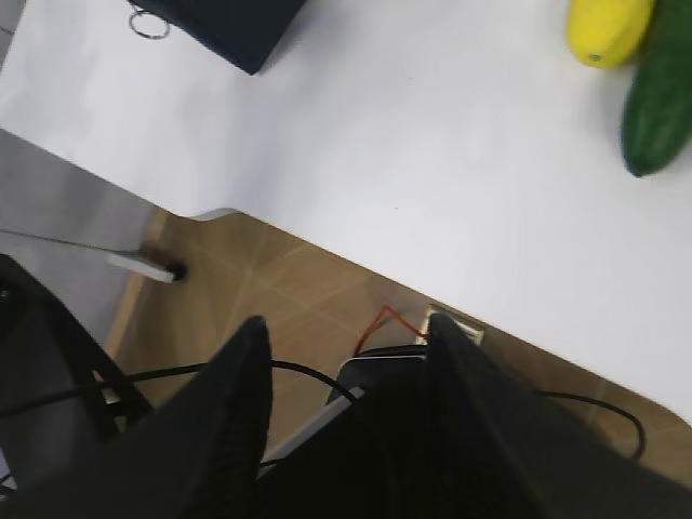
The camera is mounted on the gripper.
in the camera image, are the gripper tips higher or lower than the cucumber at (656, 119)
lower
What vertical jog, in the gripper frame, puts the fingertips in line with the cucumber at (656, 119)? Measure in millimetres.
up: 20mm
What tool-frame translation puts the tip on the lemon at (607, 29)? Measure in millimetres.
right: 136mm; up: 58mm; forward: 184mm
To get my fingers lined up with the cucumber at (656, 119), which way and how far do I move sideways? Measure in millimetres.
right: 153mm
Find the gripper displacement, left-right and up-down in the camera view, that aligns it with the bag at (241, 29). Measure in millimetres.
left: 70mm; up: 51mm
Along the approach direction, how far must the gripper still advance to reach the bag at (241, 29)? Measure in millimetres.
around 337mm
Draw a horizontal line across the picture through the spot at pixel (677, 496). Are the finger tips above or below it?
above
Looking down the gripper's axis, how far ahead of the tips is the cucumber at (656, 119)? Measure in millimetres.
around 153mm
